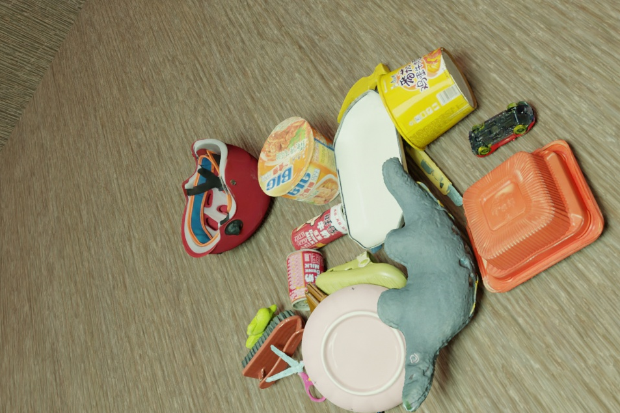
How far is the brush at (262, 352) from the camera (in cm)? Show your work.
Edge pixels: (300, 314), (253, 378)
Actual size across the line of sight ≈ 14.1 cm
Size in the image = √((300 - 253)² + (378 - 314)²) = 79 px
Focal length ≈ 600 px
Depth = focal length × actual size / size in the image = 600 × 14.1 / 79 = 107.1 cm
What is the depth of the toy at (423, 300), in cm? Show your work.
Edge pixels: (415, 181), (407, 411)
Actual size across the line of sight ≈ 32.1 cm
Size in the image = √((415 - 407)² + (411 - 181)²) = 230 px
Depth = focal length × actual size / size in the image = 600 × 32.1 / 230 = 83.7 cm
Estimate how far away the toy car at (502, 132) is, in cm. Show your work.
Edge pixels: (470, 146), (534, 109)
Actual size across the line of sight ≈ 10.9 cm
Size in the image = √((534 - 470)² + (146 - 109)²) = 74 px
Depth = focal length × actual size / size in the image = 600 × 10.9 / 74 = 88.4 cm
